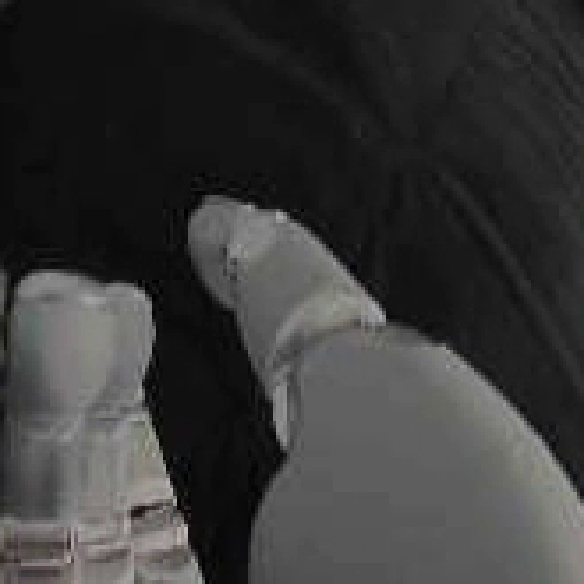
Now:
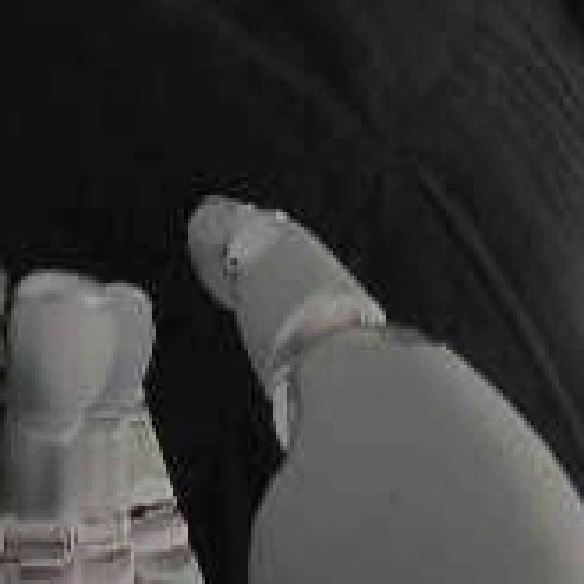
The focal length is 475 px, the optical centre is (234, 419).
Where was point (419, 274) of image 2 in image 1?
[441, 275]
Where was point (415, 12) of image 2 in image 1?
[428, 9]
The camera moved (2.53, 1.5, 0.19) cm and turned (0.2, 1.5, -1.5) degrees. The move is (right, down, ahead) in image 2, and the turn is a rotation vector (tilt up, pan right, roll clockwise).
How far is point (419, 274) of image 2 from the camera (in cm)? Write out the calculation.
Match in image 1: (441, 275)
Lens distortion: too large to triangulate
Estimated depth ≈ 86.6 cm
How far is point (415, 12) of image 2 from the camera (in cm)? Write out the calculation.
Match in image 1: (428, 9)
Lens distortion: too large to triangulate
Estimated depth ≈ 104.6 cm
